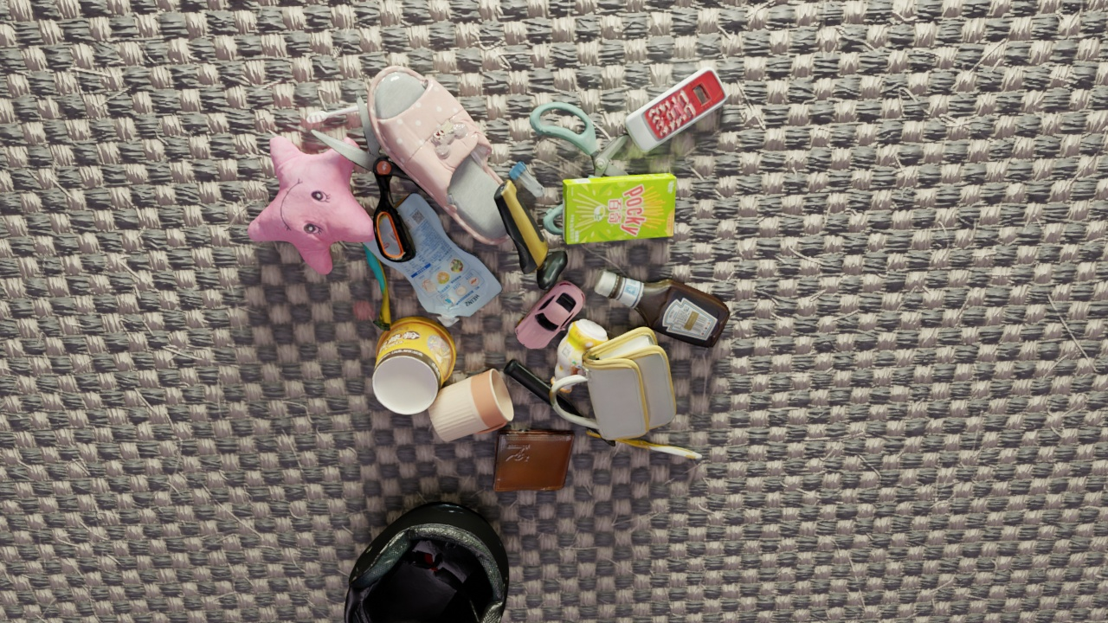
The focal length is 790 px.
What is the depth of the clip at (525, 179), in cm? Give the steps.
Edges: (510, 170), (543, 194)
Real size ~ 5.7 cm
Size in the image = sqrt((543 - 510)**2 + (194 - 170)**2) = 41 px
Depth = focal length * real size / size in the image = 790 * 5.7 / 41 = 109.8 cm
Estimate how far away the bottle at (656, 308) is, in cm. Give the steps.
Edges: (597, 279), (723, 329)
Real size ~ 19.6 cm
Size in the image = sqrt((723 - 597)**2 + (329 - 279)**2) = 136 px
Depth = focal length * real size / size in the image = 790 * 19.6 / 136 = 113.9 cm
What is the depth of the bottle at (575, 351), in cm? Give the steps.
Edges: (595, 322), (553, 381)
Real size ~ 10.7 cm
Size in the image = sqrt((595 - 553)**2 + (381 - 322)**2) = 72 px
Depth = focal length * real size / size in the image = 790 * 10.7 / 72 = 117.4 cm
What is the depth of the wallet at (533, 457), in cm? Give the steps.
Edges: (495, 460), (570, 460)
Real size ~ 11.9 cm
Size in the image = 570 - 495 = 75 px
Depth = focal length * real size / size in the image = 790 * 11.9 / 75 = 125.3 cm
